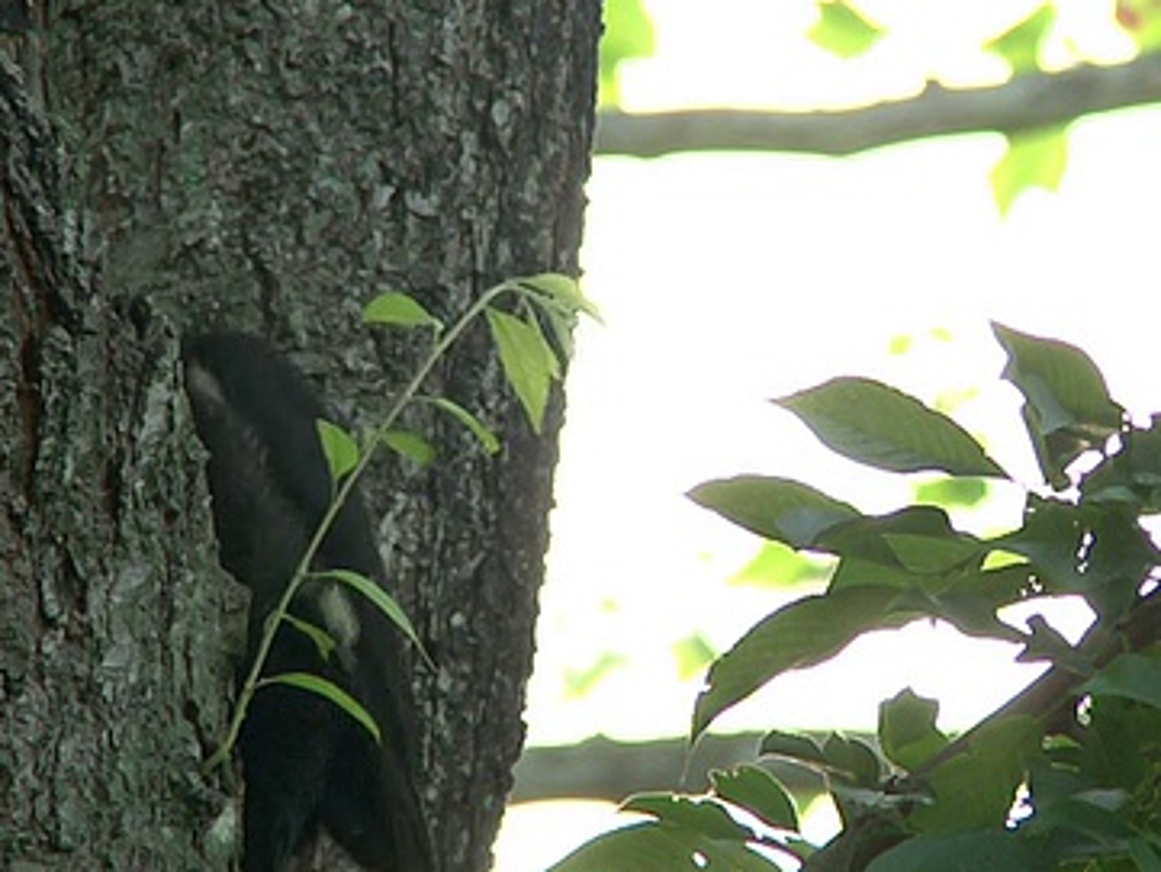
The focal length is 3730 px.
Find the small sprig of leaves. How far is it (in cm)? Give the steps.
Pixel: (345, 455)
Opposite edges: (210, 764), (538, 275)
Size in pixels = sqrt((538 - 210)^2 + (764 - 275)^2) = 589 px
True size: about 29.9 cm
Distance = focal length * true size / size in pixels = 3730 * 29.9 / 589 = 189.3 cm
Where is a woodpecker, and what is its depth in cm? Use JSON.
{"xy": [358, 661], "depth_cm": 195.0}
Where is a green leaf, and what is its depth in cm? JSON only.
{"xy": [664, 860], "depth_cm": 166.3}
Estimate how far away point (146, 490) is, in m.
1.814
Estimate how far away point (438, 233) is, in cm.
211.3
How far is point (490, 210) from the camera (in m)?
2.133
